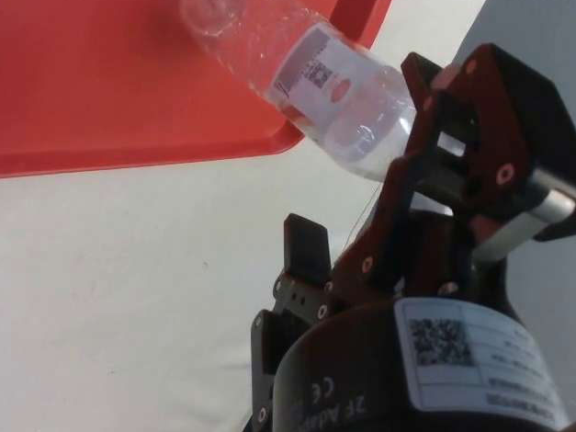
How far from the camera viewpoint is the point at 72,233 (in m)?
0.450

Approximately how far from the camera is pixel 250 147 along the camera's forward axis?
1.668ft

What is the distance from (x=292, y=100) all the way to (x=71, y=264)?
0.266 m

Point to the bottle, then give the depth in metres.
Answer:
(318,76), 0.302 metres

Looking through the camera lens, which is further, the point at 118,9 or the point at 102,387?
the point at 102,387

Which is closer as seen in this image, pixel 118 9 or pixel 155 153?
pixel 118 9

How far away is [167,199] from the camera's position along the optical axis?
0.499 m

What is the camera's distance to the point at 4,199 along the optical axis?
38.8cm

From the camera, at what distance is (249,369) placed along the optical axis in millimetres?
875

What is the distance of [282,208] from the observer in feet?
2.077

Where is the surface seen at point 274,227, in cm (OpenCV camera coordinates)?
(-1.6, 1.3, 65.0)

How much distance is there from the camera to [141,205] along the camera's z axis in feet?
1.578

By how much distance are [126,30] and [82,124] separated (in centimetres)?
7.2

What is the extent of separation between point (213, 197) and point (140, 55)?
0.599 feet

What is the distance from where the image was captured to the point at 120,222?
0.478 metres

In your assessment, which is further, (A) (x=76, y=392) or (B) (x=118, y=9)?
(A) (x=76, y=392)

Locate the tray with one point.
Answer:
(107, 85)

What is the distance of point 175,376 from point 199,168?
34.6 centimetres

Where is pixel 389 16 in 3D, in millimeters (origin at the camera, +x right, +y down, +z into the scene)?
(96, -190, 538)
